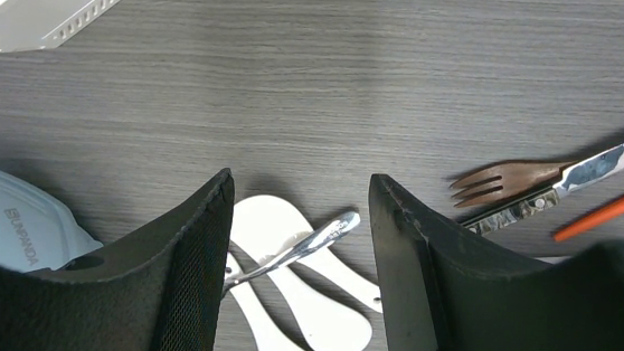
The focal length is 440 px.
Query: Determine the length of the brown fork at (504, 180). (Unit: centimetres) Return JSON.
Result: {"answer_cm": 7.1}
